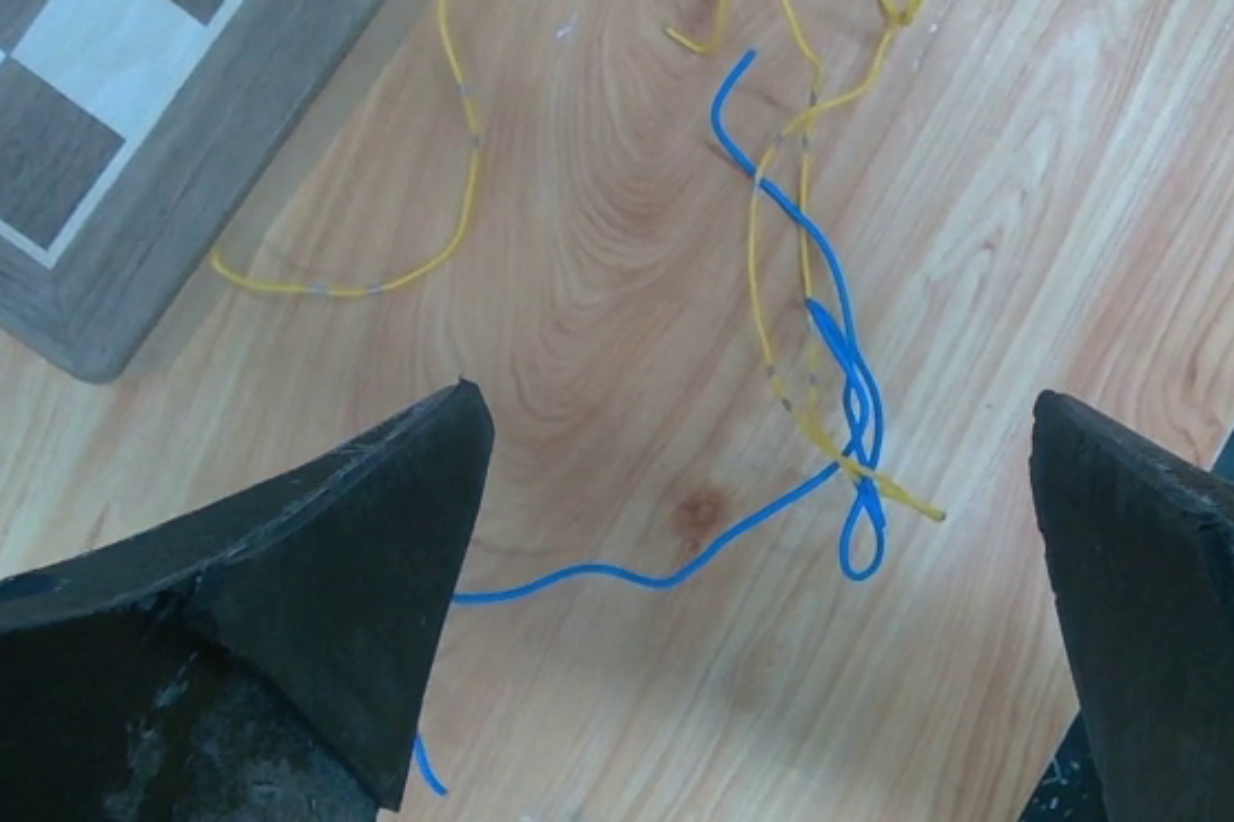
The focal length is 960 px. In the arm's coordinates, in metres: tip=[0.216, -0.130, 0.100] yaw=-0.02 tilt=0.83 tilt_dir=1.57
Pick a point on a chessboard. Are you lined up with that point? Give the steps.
Chessboard: at (29, 25)
Where the gripper would land, going straight down: (760, 346)
Offset right in the image ≈ -0.160 m
Offset up in the image ≈ 0.070 m
Image right, in the arm's axes = (cos(yaw), sin(yaw)) = (cos(-0.02), sin(-0.02)) = (1.000, -0.020)
Image up, in the arm's axes = (-sin(yaw), cos(yaw)) = (0.020, 1.000)
Move = offset right × image right + offset up × image up = -0.160 × (1.000, -0.020) + 0.070 × (0.020, 1.000) = (-0.159, 0.073) m
Goal = tip + move = (0.216, -0.130) + (-0.159, 0.073) = (0.057, -0.057) m
Length of the move = √((-0.159)² + 0.073²) = 0.175 m
Lined up (within 0.02 m)? 0.175 ≥ 0.02, so no
